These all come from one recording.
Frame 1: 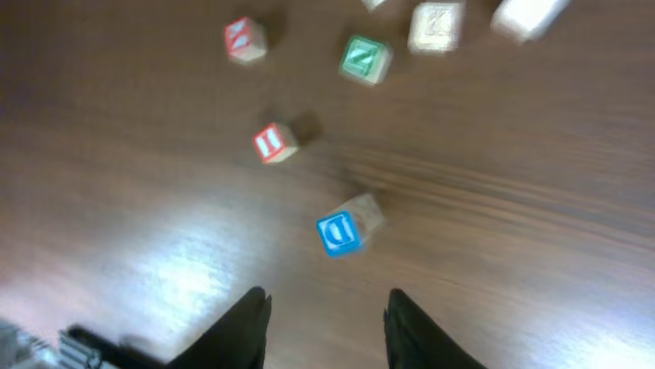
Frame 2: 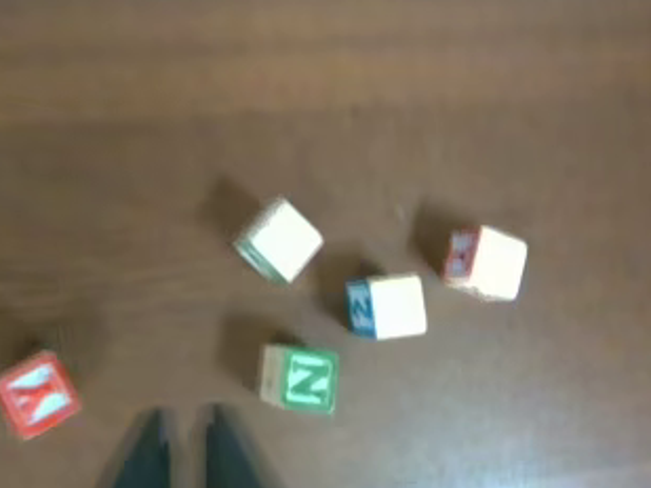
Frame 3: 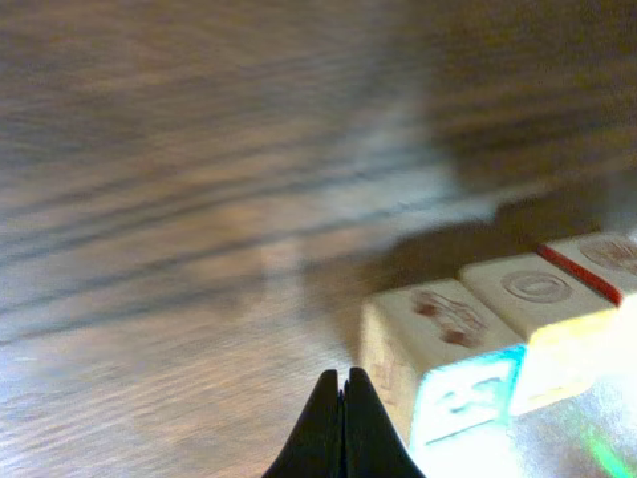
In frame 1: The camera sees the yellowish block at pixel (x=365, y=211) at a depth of 323 millimeters.
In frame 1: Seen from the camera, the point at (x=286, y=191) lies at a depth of 372 millimeters.
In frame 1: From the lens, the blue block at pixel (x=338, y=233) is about 247 millimeters away.
